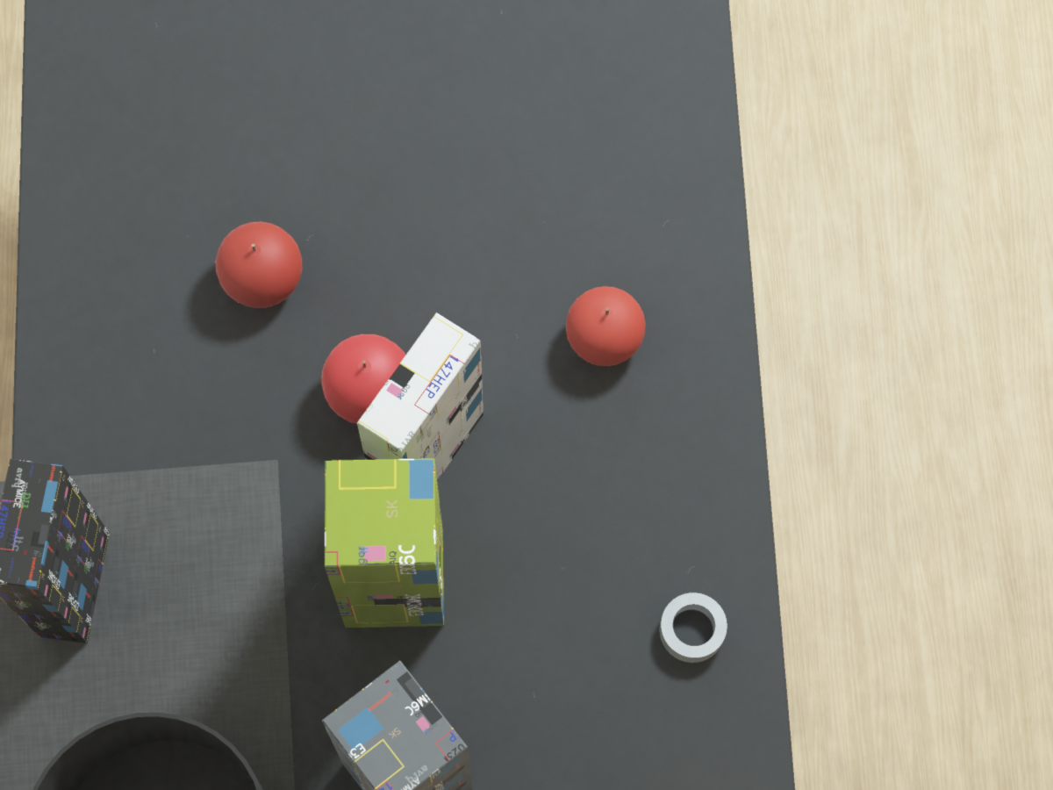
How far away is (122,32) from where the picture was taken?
179.6cm

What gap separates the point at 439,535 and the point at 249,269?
269mm

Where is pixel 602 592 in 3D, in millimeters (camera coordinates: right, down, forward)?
(57, 150, 1653)

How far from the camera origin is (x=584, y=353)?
1.675m

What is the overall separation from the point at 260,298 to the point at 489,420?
0.657ft

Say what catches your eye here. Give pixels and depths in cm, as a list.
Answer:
- box (427, 399): 151.6 cm

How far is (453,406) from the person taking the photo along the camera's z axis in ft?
5.168

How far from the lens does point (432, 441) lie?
1.579 m

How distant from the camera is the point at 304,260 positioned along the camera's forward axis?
173.5cm

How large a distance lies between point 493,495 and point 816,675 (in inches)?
26.92

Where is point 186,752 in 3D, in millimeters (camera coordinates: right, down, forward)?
(-250, 263, 1609)

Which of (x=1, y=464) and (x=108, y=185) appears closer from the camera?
(x=108, y=185)

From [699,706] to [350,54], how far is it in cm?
60.2

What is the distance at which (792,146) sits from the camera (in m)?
2.425

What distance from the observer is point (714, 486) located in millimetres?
1680

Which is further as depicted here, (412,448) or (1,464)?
(1,464)

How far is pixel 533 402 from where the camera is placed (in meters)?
1.700
